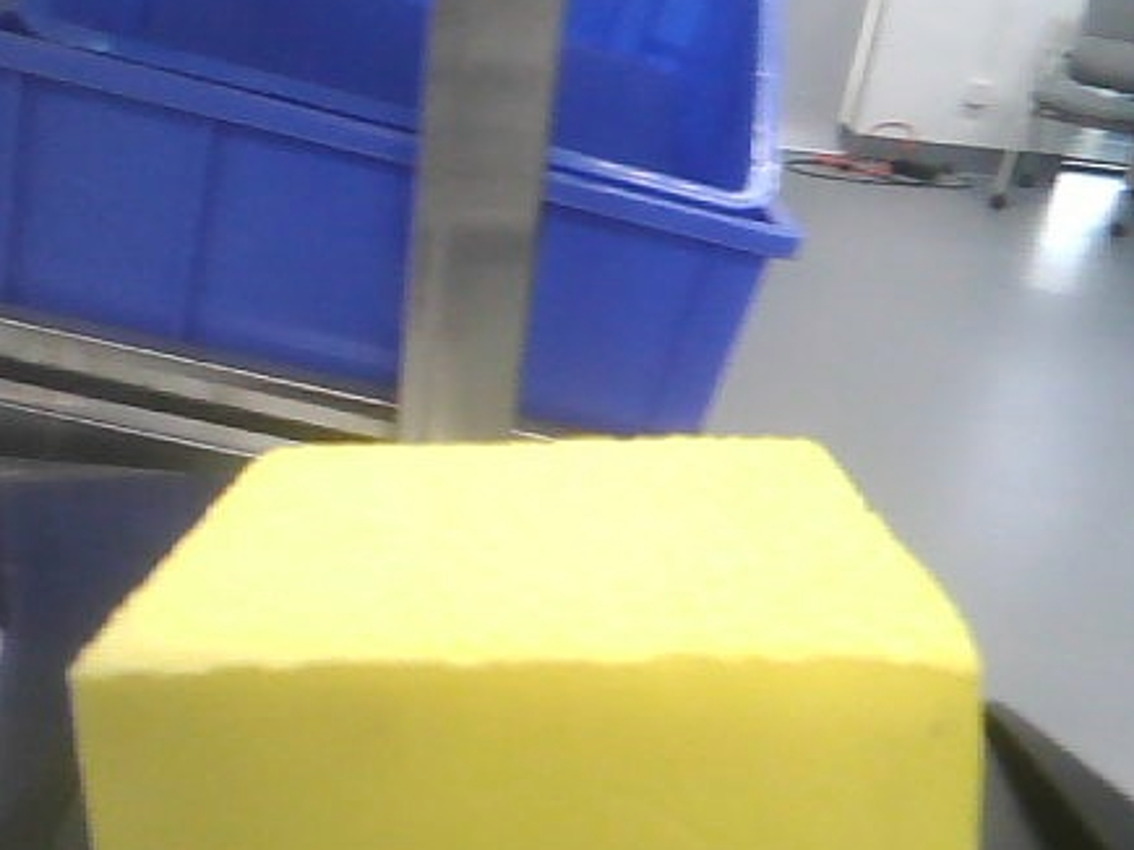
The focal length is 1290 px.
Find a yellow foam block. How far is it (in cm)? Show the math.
Pixel: (543, 752)
Edge pixels: (82, 774), (981, 774)
Size in the image = 981 - 82 = 899 px
Physical size: about 5.4 cm
Distance = focal length * physical size / size in the image = 1290 * 5.4 / 899 = 7.7 cm
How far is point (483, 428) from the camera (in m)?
0.616
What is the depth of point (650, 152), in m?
0.965
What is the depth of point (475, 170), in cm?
56.2
